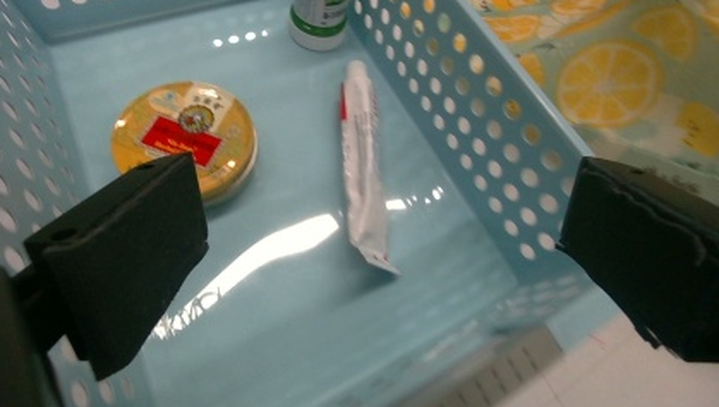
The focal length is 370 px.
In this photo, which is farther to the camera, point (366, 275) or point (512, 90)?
point (366, 275)

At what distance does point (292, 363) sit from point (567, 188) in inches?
5.89

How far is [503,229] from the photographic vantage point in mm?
207

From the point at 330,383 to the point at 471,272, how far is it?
0.315 ft

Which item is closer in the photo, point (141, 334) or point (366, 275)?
point (141, 334)

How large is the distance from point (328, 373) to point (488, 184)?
0.129 metres

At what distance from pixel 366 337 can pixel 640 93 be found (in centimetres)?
21.3

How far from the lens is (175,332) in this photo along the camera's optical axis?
17.6cm

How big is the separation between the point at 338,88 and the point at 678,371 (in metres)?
0.263

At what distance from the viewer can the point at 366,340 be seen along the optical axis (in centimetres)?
18.8

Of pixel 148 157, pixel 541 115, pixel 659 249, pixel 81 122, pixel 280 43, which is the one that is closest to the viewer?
pixel 659 249

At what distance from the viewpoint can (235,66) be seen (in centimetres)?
24.5

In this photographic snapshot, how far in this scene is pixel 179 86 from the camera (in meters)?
0.202

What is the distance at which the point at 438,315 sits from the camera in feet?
0.650

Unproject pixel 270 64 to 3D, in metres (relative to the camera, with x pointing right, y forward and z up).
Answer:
(-0.060, 0.250, 0.094)

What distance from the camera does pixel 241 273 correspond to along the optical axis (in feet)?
0.628

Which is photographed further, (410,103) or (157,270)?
(410,103)

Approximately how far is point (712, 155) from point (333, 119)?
0.215 m

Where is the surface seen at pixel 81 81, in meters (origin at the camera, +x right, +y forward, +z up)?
(-0.168, 0.223, 0.074)

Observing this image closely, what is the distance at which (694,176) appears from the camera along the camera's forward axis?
206 mm

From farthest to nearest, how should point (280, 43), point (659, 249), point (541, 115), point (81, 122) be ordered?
point (280, 43) > point (81, 122) > point (541, 115) > point (659, 249)

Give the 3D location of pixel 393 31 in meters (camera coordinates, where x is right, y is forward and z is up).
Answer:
(0.021, 0.231, 0.107)

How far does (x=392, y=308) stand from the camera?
19.6 cm
